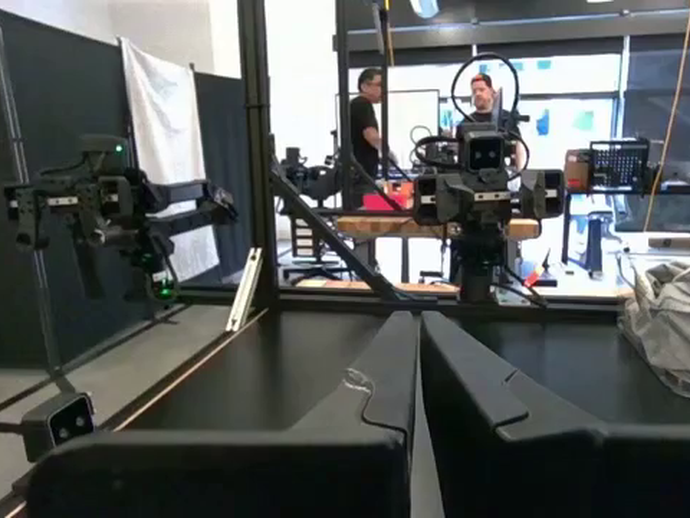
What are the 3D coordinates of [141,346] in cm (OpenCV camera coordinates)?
(-114.8, 49.3, 274.5)

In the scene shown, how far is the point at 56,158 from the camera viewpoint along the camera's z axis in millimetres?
2486

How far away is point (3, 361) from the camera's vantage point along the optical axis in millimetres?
2519

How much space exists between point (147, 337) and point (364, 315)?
244.2 centimetres

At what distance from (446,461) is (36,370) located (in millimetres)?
2950

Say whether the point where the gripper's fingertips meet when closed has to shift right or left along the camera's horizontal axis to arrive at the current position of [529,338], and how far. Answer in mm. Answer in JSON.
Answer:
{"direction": "right", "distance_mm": 244}

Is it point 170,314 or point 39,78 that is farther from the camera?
point 170,314

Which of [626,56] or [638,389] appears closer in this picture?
[638,389]

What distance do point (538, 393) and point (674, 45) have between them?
200.71 inches

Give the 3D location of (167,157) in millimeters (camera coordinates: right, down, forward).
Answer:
(-1195, -688, 3251)

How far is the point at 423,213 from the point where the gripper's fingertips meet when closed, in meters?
0.51

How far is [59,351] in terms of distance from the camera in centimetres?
248.1

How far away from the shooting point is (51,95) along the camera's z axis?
8.058ft

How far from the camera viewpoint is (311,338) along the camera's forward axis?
0.69m

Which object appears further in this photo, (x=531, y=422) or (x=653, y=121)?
(x=653, y=121)

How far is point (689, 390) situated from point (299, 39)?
136.64 inches

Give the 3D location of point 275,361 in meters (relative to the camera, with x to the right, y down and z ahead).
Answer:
(-0.088, 0.132, 0.611)

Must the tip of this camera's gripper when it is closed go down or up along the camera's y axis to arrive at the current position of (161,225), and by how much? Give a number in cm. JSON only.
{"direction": "up", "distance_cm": 7.6}

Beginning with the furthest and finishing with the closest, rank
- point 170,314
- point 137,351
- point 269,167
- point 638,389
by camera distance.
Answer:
point 170,314 → point 137,351 → point 269,167 → point 638,389

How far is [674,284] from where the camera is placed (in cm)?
50.4

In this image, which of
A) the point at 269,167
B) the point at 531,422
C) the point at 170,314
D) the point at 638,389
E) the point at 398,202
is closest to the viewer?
the point at 531,422

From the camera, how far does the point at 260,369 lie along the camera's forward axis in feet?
1.93

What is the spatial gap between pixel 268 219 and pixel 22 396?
2.04 metres

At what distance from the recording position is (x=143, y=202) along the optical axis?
77.5cm

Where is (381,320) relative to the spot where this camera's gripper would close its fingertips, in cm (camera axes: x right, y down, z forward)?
(4.1, 8.0, 64.1)

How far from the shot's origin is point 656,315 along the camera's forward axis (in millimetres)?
516

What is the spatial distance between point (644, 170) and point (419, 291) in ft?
11.19
